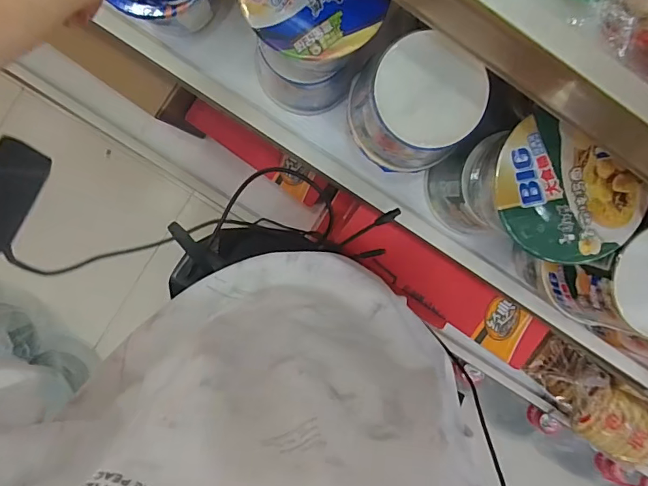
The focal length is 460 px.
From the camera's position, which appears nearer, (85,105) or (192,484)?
(192,484)

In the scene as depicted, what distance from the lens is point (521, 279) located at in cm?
62.3

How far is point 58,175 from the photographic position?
5.220ft

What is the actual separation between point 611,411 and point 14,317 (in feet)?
5.131

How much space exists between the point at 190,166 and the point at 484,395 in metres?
0.989

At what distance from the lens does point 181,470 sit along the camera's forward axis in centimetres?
20.6

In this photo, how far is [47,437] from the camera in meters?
0.247

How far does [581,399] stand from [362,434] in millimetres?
850

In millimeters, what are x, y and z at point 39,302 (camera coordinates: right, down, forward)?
(-882, 183, 1456)

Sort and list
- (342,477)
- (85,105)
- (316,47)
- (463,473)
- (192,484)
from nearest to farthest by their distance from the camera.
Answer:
(192,484)
(342,477)
(463,473)
(316,47)
(85,105)

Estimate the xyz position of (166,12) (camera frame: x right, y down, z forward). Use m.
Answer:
(-0.168, -0.247, 0.490)

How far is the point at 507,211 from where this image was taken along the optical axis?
0.412 meters

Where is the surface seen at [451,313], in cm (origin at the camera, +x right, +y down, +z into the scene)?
(19.1, 10.5, 67.4)

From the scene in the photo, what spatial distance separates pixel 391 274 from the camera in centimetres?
66.4

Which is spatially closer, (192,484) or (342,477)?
(192,484)

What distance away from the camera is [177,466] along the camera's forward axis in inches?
8.16

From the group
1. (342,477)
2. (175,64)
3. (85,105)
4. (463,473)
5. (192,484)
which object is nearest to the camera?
(192,484)

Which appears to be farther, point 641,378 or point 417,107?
point 641,378

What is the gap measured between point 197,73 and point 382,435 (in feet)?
1.618

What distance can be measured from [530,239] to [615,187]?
0.091m

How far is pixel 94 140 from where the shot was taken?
4.850ft

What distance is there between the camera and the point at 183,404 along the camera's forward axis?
24.5 cm

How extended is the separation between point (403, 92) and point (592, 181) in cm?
19.2
